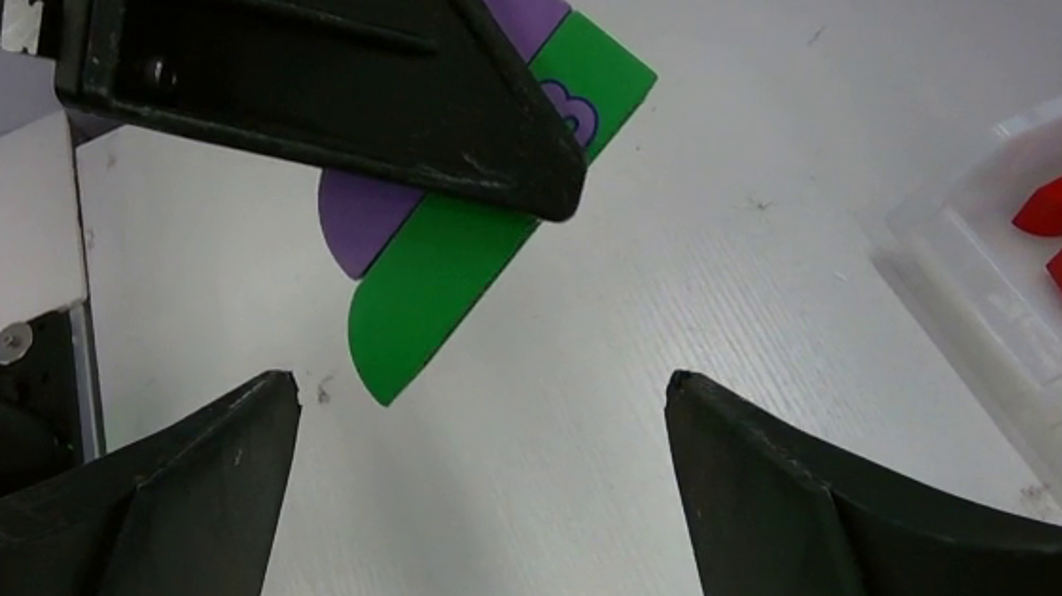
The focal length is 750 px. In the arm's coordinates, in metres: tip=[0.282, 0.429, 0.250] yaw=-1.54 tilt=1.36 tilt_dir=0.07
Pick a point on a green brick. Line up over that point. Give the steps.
Green brick: at (449, 277)
Spot straight below the gripper: (580, 567)
Offset right in the image: about -0.003 m
Offset up in the image: about 0.016 m
Image right, in the arm's axes = (cos(yaw), sin(yaw)) = (cos(-1.54), sin(-1.54)) = (0.031, -1.000)
Image up, in the arm's axes = (-sin(yaw), cos(yaw)) = (1.000, 0.031)
Move = offset right * image right + offset up * image up = -0.003 * (0.031, -1.000) + 0.016 * (1.000, 0.031) = (0.016, 0.003) m
Goal = tip + move = (0.282, 0.429) + (0.016, 0.003) = (0.298, 0.432) m
Distance to move = sqrt(0.016^2 + 0.003^2) = 0.016 m
Lined up before moving (within 0.02 m)? 0.016 < 0.02, so yes
